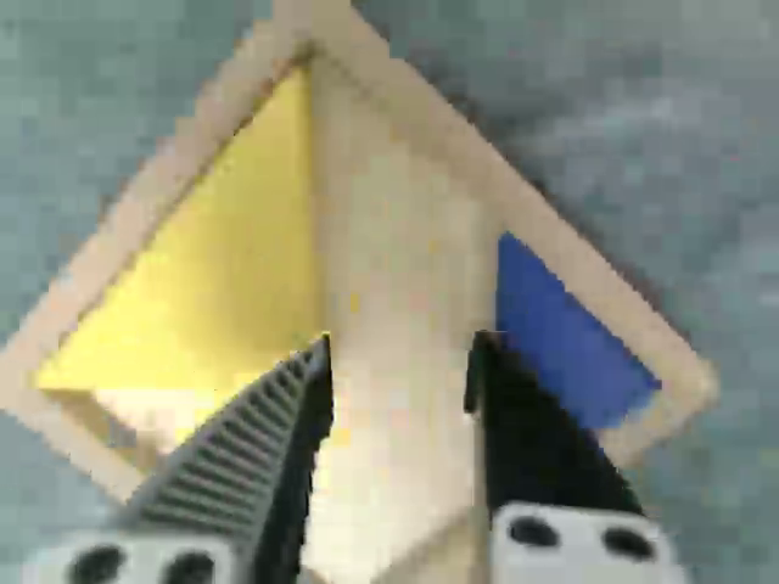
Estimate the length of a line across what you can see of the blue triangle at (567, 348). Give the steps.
Actual span ~ 4.3 cm
Opposite edges: (498, 279), (630, 411)
Apparent span = sqrt((630 - 498)**2 + (411 - 279)**2) = 187 px
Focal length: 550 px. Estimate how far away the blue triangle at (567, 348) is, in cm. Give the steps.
Distance = focal length * actual span / apparent span = 550 * 4.3 / 187 = 12.6 cm
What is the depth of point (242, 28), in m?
0.111
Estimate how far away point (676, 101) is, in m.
0.109
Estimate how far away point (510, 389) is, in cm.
10.8
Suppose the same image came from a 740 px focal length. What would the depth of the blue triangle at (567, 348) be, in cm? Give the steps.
Distance = focal length * actual span / apparent span = 740 * 4.3 / 187 = 17.0 cm
